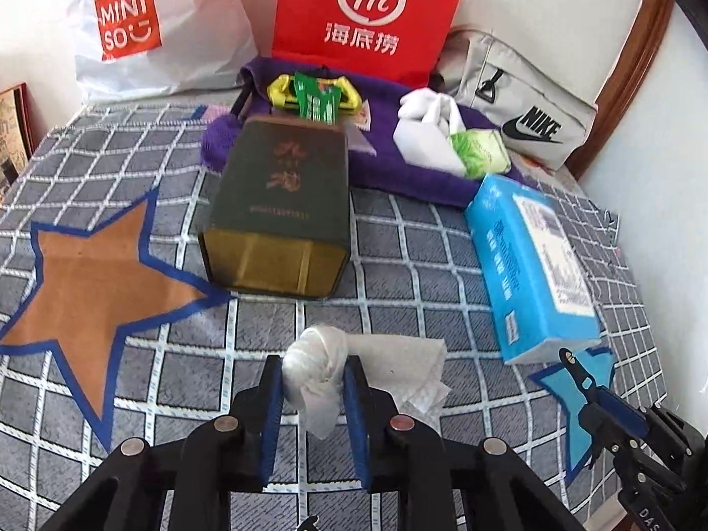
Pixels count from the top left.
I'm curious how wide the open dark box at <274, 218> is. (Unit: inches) 3.0 in
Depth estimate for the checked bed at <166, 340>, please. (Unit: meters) 0.172 m
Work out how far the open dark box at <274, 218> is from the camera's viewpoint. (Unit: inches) 6.0 in
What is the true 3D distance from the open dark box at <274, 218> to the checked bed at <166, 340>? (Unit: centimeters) 9.8 cm
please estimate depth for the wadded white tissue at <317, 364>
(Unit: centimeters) 10.7 cm
